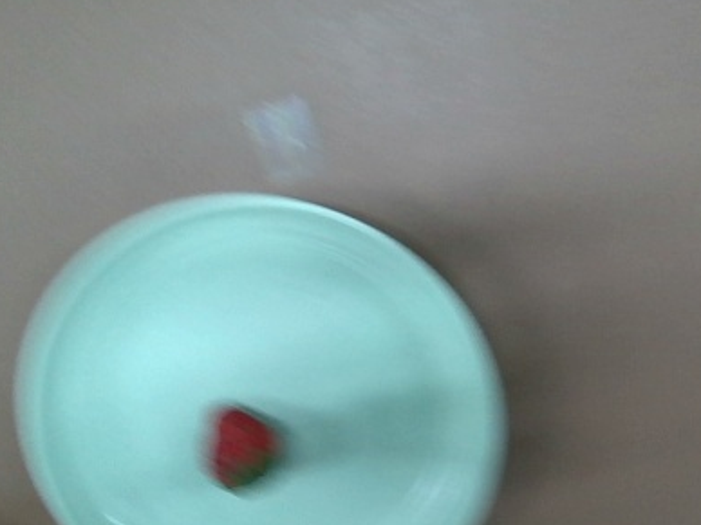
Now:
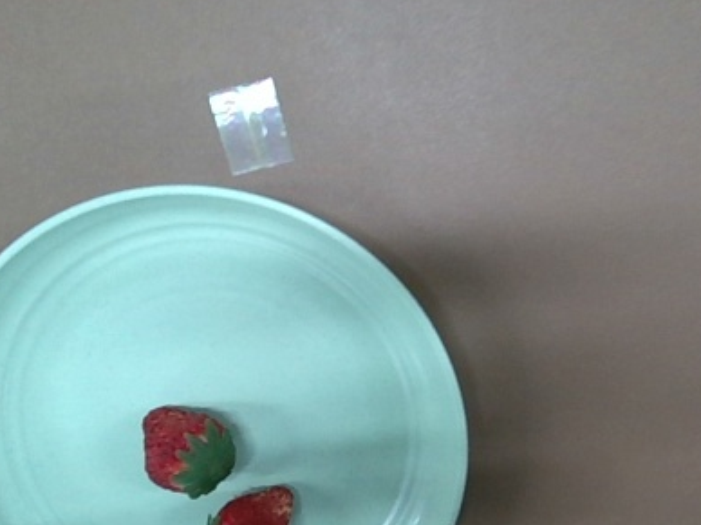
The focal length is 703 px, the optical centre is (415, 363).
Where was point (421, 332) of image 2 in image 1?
[448, 314]
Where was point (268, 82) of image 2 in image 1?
[296, 97]
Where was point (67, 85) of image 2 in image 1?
[117, 111]
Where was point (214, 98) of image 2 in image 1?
[247, 114]
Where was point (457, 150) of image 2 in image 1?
[470, 146]
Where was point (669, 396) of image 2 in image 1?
[675, 357]
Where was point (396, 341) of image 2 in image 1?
[425, 323]
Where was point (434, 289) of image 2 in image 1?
[456, 273]
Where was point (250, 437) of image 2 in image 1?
[299, 416]
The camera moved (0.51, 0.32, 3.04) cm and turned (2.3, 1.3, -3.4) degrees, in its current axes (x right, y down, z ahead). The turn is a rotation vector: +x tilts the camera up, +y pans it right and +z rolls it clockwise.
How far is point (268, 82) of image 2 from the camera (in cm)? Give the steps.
Same point in image 1: (296, 97)
Lens distortion: small
Without the rotation = (296, 97) rotated by (-2.3, -1.3, 3.4) degrees = (296, 121)
Parallax in y = 121 - 82 = 39 px
Pixels from centre = 121 - 363 = -242 px
Depth = (focal length · move down - pixels from centre · move ahead) / parallax = (703 · 0.32 - (-242) · 3.04) / 39 = (224.96 - (-735.68)) / 39 = 960.64 / 39 = 24.6 cm
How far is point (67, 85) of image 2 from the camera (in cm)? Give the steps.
Same point in image 1: (117, 111)
Lens distortion: small
Without the rotation = (117, 111) rotated by (-2.3, -1.3, 3.4) degrees = (117, 123)
Parallax in x = 117 - 67 = 50 px
Pixels from centre = 117 - 415 = -298 px
Depth = (focal length · move right - pixels from centre · move ahead) / parallax = (703 · 0.51 - (-298) · 3.04) / 50 = (358.53 - (-905.92)) / 50 = 1264.45 / 50 = 25.3 cm
